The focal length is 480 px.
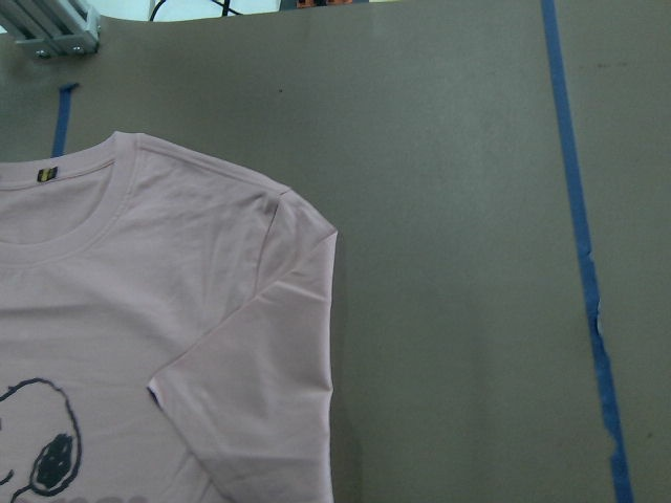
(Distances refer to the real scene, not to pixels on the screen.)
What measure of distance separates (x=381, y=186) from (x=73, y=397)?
26.8cm

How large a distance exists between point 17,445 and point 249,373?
17.1 cm

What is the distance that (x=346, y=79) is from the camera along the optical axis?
38.8cm

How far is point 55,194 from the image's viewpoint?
15.22 inches

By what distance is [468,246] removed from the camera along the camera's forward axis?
34.2 centimetres

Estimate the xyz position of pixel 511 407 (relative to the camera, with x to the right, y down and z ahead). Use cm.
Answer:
(11.2, 10.1, 31.1)

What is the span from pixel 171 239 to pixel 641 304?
33.3 cm

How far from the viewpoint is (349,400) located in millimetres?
323

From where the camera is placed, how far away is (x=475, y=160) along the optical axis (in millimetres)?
358

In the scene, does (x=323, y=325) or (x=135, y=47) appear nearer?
(x=323, y=325)

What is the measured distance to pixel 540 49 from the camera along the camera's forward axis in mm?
376

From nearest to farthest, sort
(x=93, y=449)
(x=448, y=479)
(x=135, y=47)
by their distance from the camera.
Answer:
(x=448, y=479)
(x=93, y=449)
(x=135, y=47)

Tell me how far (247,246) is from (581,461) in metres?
0.26

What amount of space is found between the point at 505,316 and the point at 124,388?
26.9 centimetres

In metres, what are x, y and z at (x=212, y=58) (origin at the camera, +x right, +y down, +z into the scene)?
(-0.105, -0.161, 0.407)

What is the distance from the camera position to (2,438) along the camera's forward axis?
1.114 feet

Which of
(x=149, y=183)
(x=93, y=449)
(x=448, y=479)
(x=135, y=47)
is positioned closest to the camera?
(x=448, y=479)

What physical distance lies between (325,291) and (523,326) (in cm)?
13.6

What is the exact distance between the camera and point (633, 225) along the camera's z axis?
333mm

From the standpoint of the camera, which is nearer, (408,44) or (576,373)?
(576,373)

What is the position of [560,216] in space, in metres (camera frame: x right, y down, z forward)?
(0.157, -0.024, 0.340)

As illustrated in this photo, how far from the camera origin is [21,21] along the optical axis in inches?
14.95
